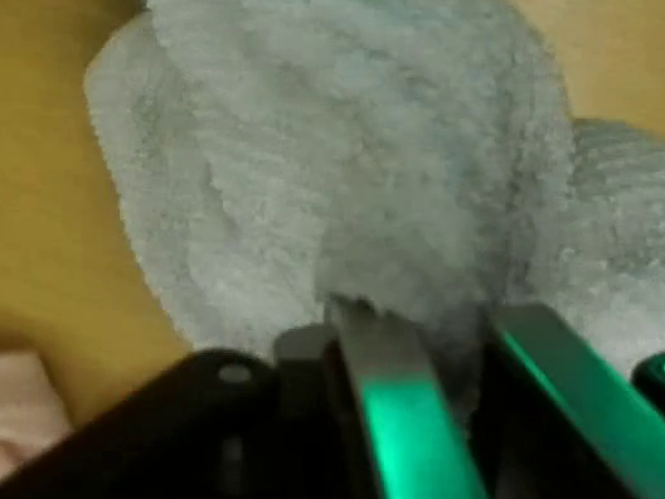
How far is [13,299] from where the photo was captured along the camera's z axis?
1.107 ft

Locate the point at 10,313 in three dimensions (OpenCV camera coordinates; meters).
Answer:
(-0.121, 0.024, 0.339)

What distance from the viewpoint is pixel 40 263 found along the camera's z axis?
33.4cm

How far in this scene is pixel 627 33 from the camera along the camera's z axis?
33.5 cm

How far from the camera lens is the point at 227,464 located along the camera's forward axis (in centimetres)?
10.9

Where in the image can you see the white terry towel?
(343, 102)

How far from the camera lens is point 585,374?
0.107m

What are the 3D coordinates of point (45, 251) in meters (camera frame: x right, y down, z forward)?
(-0.106, 0.001, 0.333)

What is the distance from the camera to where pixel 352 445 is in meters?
0.097

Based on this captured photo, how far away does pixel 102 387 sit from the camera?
35.2 cm

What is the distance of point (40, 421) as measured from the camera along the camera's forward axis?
1.076 ft

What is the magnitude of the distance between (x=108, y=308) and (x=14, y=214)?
0.050m

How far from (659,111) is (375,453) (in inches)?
11.20
